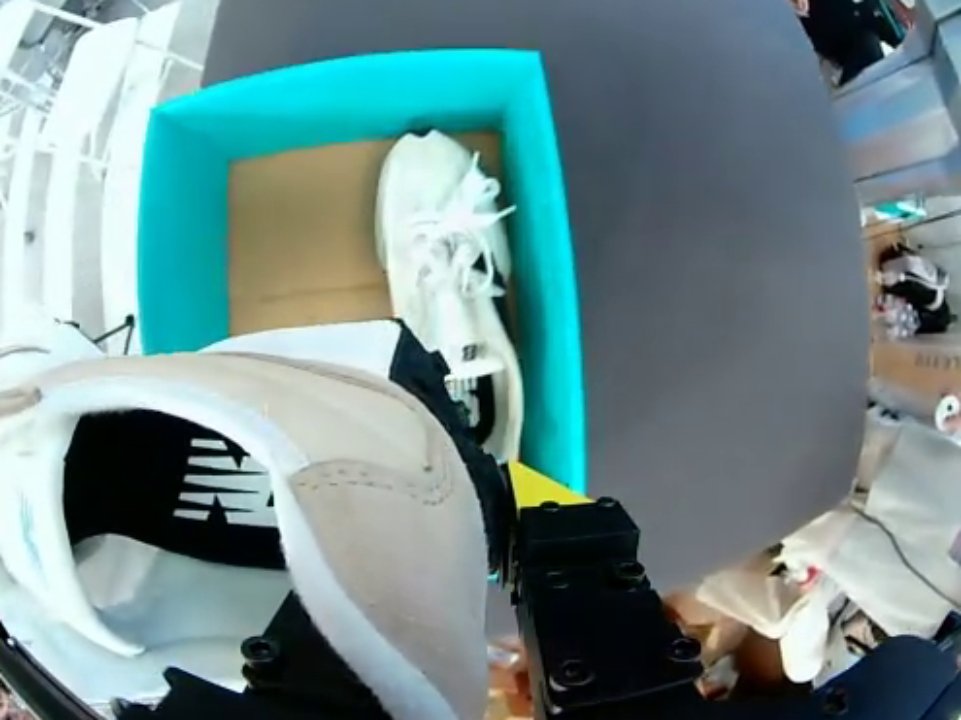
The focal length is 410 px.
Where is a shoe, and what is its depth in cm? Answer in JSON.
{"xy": [443, 247], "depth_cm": 29.3}
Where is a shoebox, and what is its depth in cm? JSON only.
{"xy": [263, 165], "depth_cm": 35.5}
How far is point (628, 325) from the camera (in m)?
0.404
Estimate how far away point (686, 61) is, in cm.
41.6
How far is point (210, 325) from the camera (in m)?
0.314
